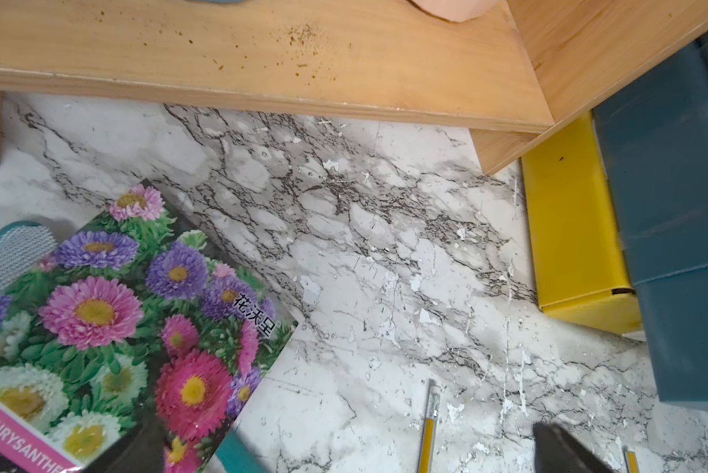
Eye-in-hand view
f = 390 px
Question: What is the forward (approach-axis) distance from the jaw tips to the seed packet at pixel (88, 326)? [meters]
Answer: 0.070 meters

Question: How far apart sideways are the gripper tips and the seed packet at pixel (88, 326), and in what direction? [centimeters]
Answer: left by 11.3 centimeters

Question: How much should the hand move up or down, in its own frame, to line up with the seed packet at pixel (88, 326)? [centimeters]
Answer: down by 2.6 centimeters

